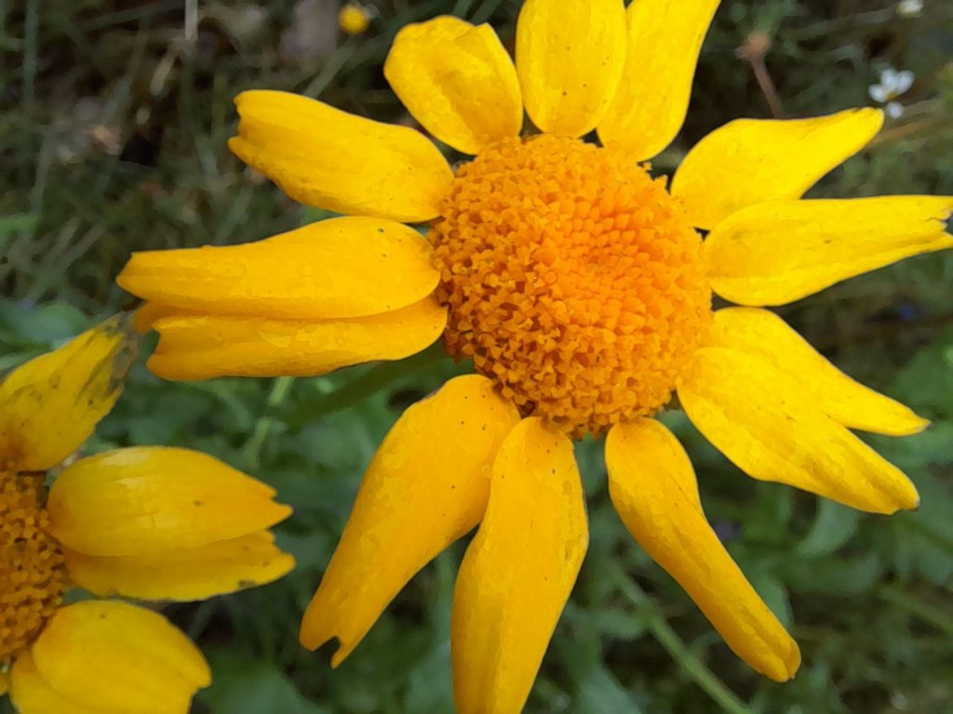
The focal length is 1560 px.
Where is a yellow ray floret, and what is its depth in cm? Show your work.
Position in the image: (293, 271)
Edges: (119, 283), (431, 263)
Span in the image = √((431 - 119)² + (283 - 263)²) = 313 px
Real span ≈ 1.8 cm
Distance = focal length · real span / span in the image = 1560 · 1.8 / 313 = 9.0 cm
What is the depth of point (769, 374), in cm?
9.7
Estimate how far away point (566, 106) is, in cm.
9.8
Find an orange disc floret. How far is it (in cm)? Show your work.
Position in the image: (570, 280)
Edges: (487, 149), (652, 411)
Span in the image = √((652 - 487)² + (411 - 149)²) = 310 px
Real span ≈ 1.8 cm
Distance = focal length · real span / span in the image = 1560 · 1.8 / 310 = 9.1 cm
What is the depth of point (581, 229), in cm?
9.3
